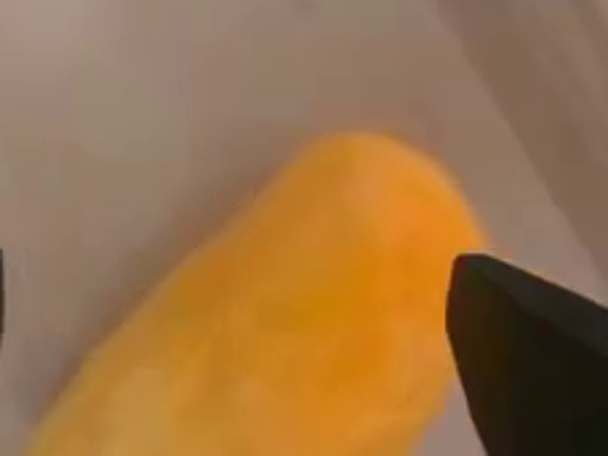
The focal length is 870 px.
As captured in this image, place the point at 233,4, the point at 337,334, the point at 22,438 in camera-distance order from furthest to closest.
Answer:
the point at 22,438 → the point at 233,4 → the point at 337,334

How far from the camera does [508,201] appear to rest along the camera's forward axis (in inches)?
7.63

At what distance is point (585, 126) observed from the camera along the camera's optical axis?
0.626ft

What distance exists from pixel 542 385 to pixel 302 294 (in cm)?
6.2

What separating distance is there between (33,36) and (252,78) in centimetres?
4.8

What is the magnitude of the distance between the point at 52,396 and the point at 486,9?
0.128 metres

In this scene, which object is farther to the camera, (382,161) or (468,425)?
(468,425)

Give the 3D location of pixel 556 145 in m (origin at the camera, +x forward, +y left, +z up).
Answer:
(0.191, -0.052, 0.018)

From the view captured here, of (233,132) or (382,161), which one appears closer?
(382,161)

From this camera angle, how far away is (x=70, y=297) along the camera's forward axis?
0.628 feet

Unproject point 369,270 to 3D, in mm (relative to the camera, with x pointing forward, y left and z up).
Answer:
(149, -10, -7)

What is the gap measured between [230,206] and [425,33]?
0.055 meters

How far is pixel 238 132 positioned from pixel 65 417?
0.224ft

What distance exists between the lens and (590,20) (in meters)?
0.185

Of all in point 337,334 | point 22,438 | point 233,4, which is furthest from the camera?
point 22,438

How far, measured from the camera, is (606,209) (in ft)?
0.643

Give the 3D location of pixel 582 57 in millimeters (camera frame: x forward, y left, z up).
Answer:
(187, -57, 36)

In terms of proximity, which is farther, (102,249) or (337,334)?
(102,249)

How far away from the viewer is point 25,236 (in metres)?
0.187

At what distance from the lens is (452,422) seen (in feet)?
0.679

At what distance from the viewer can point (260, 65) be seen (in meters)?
0.181

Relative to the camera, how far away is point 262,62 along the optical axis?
181 mm

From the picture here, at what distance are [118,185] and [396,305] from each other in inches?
2.71
